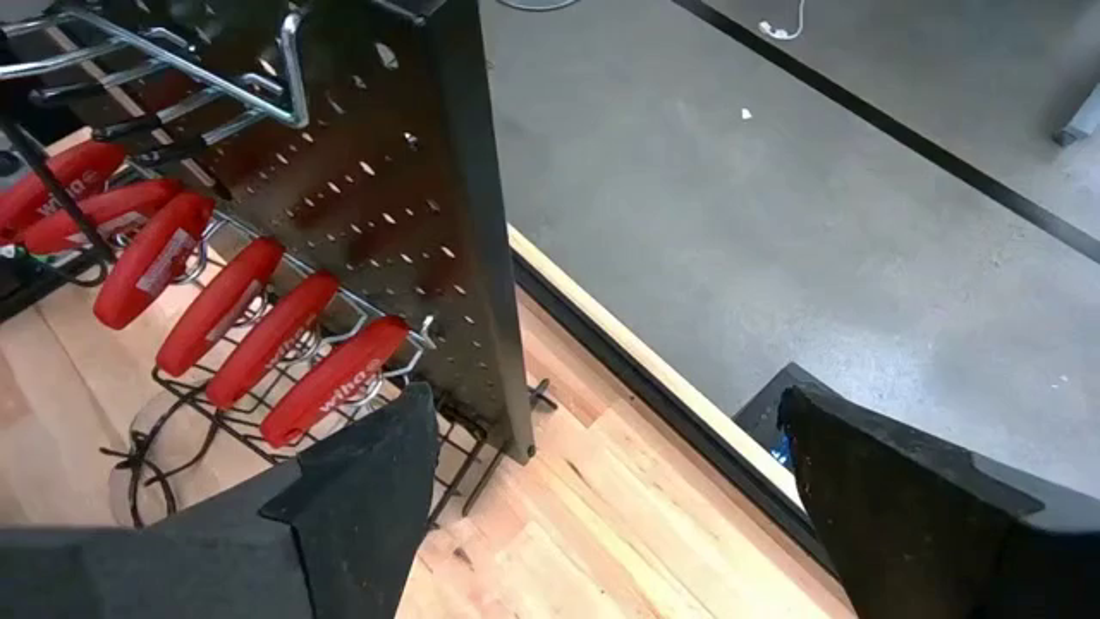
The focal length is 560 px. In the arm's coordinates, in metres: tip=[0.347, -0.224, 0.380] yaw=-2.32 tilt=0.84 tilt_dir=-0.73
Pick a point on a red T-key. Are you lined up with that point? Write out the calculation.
Red T-key: at (219, 303)
Spot straight below the gripper: (581, 552)
Gap right in the picture ≈ -0.169 m
Gap up in the picture ≈ 0.085 m
Picture right, in the arm's axes = (cos(yaw), sin(yaw)) = (cos(-2.32), sin(-2.32)) = (-0.681, -0.732)
Picture up, in the arm's axes = (-sin(yaw), cos(yaw)) = (0.732, -0.681)
Move = gap right × picture right + gap up × picture up = -0.169 × (-0.681, -0.732) + 0.085 × (0.732, -0.681) = (0.177, 0.066) m
New position = tip + move = (0.347, -0.224) + (0.177, 0.066) = (0.524, -0.158) m
Length of the move = √(0.177² + 0.066²) = 0.189 m
Lined up (within 0.02 m)? 0.189 ≥ 0.02, so no
